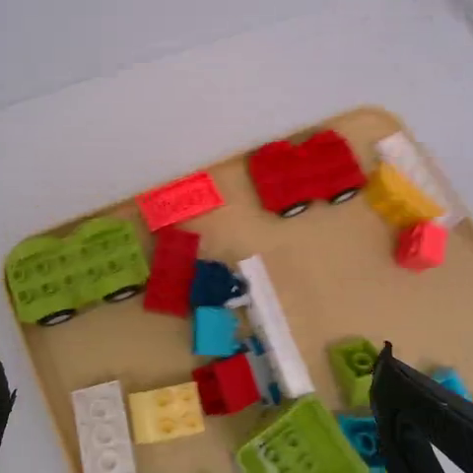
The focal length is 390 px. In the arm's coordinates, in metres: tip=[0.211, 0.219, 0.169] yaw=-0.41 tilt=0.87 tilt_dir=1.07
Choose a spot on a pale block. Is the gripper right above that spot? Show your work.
Pale block: pixel (168, 412)
Where the gripper would land: (159, 397)
Offset right in the picture ≈ 0.005 m
Offset up in the picture ≈ -0.010 m
Picture right, in the arm's axes = (cos(yaw), sin(yaw)) = (cos(-0.41), sin(-0.41)) = (0.917, -0.399)
Picture up, in the arm's axes = (-sin(yaw), cos(yaw)) = (0.399, 0.917)
Move = offset right * picture right + offset up * picture up = 0.005 * (0.917, -0.399) + (-0.010) * (0.399, 0.917) = (0.001, -0.011) m
Target = tip + move = (0.211, 0.219) + (0.001, -0.011) = (0.212, 0.208) m
Length of the move = sqrt(0.001^2 + (-0.011)^2) = 0.011 m
Lined up (within 0.02 m)? 0.011 < 0.02, so yes
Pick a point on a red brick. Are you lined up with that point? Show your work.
Red brick: pixel (227, 382)
Where the gripper would land: (159, 397)
Offset right in the picture ≈ 0.045 m
Offset up in the picture ≈ 0.010 m
Picture right, in the arm's axes = (cos(yaw), sin(yaw)) = (cos(-0.41), sin(-0.41)) = (0.917, -0.399)
Picture up, in the arm's axes = (-sin(yaw), cos(yaw)) = (0.399, 0.917)
Move = offset right * picture right + offset up * picture up = 0.045 * (0.917, -0.399) + 0.010 * (0.399, 0.917) = (0.045, -0.009) m
Target = tip + move = (0.211, 0.219) + (0.045, -0.009) = (0.256, 0.210) m
Length of the move = sqrt(0.045^2 + (-0.009)^2) = 0.046 m
Lined up (within 0.02 m)? 0.046 >= 0.02, so no
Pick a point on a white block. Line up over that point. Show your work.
White block: pixel (102, 434)
Where the gripper would land: (159, 397)
Offset right in the picture ≈ -0.037 m
Offset up in the picture ≈ -0.023 m
Picture right, in the arm's axes = (cos(yaw), sin(yaw)) = (cos(-0.41), sin(-0.41)) = (0.917, -0.399)
Picture up, in the arm's axes = (-sin(yaw), cos(yaw)) = (0.399, 0.917)
Move = offset right * picture right + offset up * picture up = -0.037 * (0.917, -0.399) + (-0.023) * (0.399, 0.917) = (-0.043, -0.006) m
Target = tip + move = (0.211, 0.219) + (-0.043, -0.006) = (0.168, 0.213) m
Length of the move = sqrt((-0.043)^2 + (-0.006)^2) = 0.043 m
Lined up before moving (within 0.02 m)? 0.043 >= 0.02, so no
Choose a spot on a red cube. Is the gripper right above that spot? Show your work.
Red cube: pixel (422, 247)
Where the gripper would land: (159, 397)
Offset right in the picture ≈ 0.204 m
Offset up in the picture ≈ 0.110 m
Picture right, in the arm's axes = (cos(yaw), sin(yaw)) = (cos(-0.41), sin(-0.41)) = (0.917, -0.399)
Picture up, in the arm's axes = (-sin(yaw), cos(yaw)) = (0.399, 0.917)
Move = offset right * picture right + offset up * picture up = 0.204 * (0.917, -0.399) + 0.110 * (0.399, 0.917) = (0.231, 0.019) m
Target = tip + move = (0.211, 0.219) + (0.231, 0.019) = (0.442, 0.238) m
Length of the move = sqrt(0.231^2 + 0.019^2) = 0.232 m
Lined up (within 0.02 m)? 0.232 >= 0.02, so no
